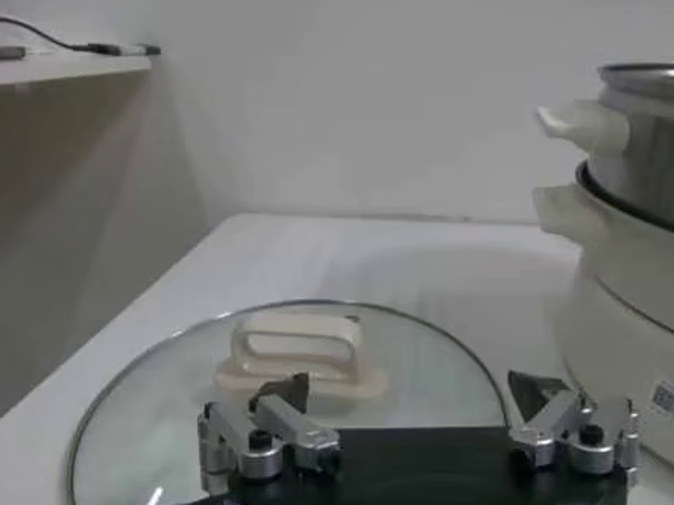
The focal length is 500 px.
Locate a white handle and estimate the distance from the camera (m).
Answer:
(296, 352), 0.340 m

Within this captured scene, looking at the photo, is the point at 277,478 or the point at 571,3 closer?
the point at 277,478

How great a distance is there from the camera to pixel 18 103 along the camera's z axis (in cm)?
74.9

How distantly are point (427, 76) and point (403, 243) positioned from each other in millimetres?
214

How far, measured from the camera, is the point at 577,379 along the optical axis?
352 mm

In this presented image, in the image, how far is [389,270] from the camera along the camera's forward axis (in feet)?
1.806

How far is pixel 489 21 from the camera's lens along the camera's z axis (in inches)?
23.14

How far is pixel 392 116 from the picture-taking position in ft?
2.152

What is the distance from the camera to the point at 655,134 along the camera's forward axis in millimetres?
250

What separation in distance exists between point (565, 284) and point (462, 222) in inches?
7.85

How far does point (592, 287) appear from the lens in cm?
32.5

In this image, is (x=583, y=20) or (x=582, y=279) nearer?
(x=582, y=279)

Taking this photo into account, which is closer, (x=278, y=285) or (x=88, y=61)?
(x=278, y=285)

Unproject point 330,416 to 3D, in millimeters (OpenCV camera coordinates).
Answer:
(-4, 113, 343)

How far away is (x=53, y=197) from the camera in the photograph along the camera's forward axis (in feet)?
2.630

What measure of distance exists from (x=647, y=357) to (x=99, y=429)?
0.350m

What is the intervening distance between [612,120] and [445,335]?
8.60 inches

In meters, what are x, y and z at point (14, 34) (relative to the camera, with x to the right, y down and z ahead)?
(-0.367, -0.250, 0.610)
